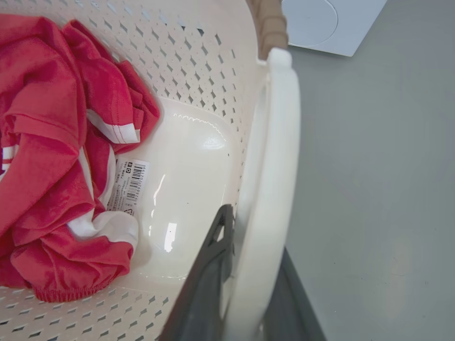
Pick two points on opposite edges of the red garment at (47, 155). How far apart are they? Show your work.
Actual span ≈ 18.6 cm
Edge pixels: (47, 19), (47, 300)
Span in pixels = 300 - 19 = 281 px
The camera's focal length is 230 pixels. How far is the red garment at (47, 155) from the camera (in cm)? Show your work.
Depth = focal length · actual span / span in pixels = 230 · 18.6 / 281 = 15.2 cm
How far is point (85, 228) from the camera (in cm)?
15.6
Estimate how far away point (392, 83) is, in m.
0.216
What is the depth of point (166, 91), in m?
0.196
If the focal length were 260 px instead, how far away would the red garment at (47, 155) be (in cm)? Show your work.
Depth = focal length · actual span / span in pixels = 260 · 18.6 / 281 = 17.2 cm
